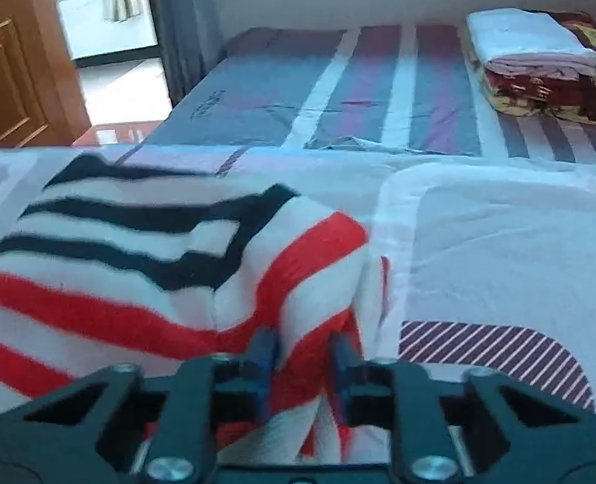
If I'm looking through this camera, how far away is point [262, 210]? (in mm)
214 millimeters

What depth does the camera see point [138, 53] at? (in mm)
2873 millimeters

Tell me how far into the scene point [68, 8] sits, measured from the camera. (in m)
2.793 meters

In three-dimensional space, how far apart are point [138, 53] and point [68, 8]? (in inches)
31.0 inches

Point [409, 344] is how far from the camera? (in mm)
199 millimeters

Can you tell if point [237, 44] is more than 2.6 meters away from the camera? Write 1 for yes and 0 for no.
0

